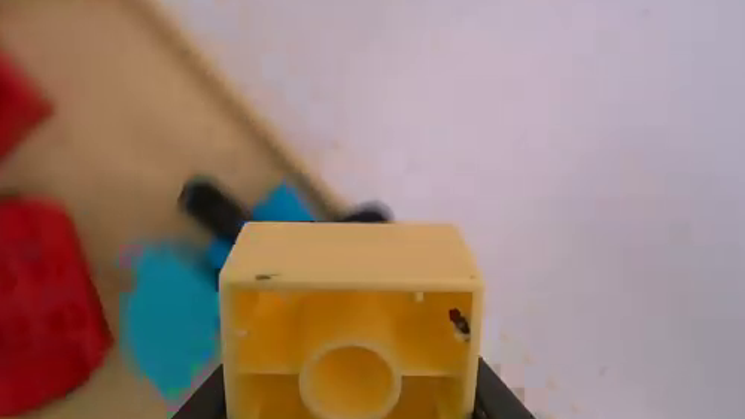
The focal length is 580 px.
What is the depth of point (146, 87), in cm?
18.3
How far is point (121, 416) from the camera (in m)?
0.189
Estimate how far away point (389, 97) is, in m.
0.193
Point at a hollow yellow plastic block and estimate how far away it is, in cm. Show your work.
Position in the image: (352, 321)
Opposite edges: (224, 376), (476, 376)
Size in the image = 476 - 224 = 252 px
Real size ≈ 3.1 cm
Depth = focal length * real size / size in the image = 580 * 3.1 / 252 = 7.1 cm
